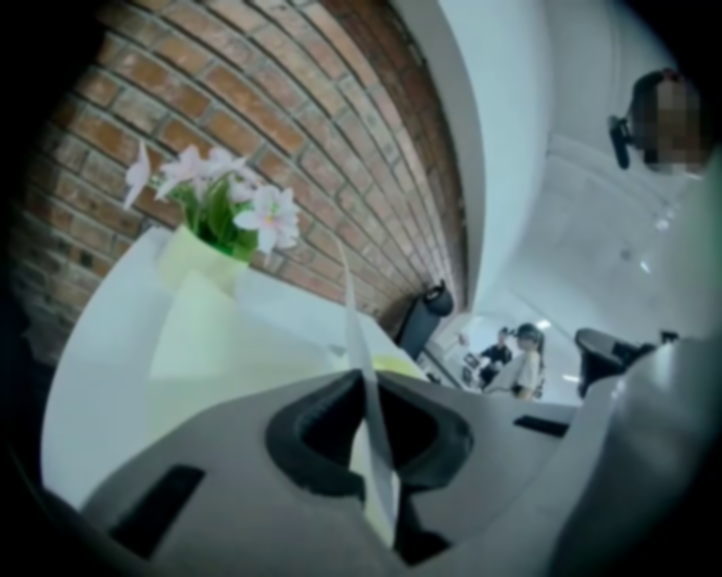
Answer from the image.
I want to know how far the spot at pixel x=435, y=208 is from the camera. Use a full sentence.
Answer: The distance between the lens and the spot at pixel x=435, y=208 is 62.3 cm.
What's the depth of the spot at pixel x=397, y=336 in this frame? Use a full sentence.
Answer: The spot at pixel x=397, y=336 is at a depth of 85.3 cm.
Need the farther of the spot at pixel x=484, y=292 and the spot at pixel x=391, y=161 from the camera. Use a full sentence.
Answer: Depth comparison of the spot at pixel x=484, y=292 and the spot at pixel x=391, y=161: the farther is the spot at pixel x=484, y=292.
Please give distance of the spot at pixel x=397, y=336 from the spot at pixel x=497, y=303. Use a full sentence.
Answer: A straight line from the spot at pixel x=397, y=336 to the spot at pixel x=497, y=303 would be 234.9 cm long.
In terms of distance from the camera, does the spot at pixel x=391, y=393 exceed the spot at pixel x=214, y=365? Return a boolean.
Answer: false
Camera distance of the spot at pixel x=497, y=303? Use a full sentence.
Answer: The spot at pixel x=497, y=303 is at a depth of 220.8 cm.
